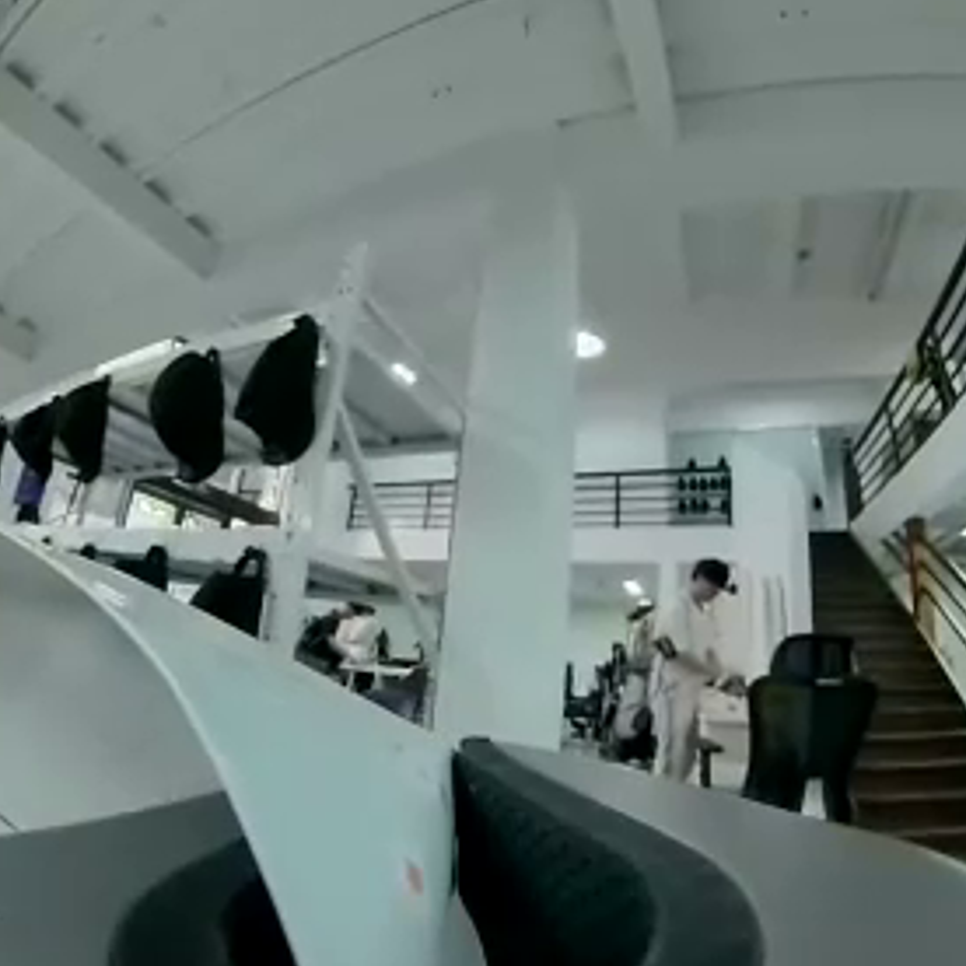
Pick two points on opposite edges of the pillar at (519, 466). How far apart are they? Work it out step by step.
Real size ≈ 25.8 cm
Opposite edges: (461, 461), (573, 471)
Size in the image = sqrt((573 - 461)^2 + (471 - 461)^2) = 112 px
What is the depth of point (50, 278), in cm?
233.3
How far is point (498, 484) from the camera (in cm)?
119.2
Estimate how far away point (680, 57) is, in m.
1.203
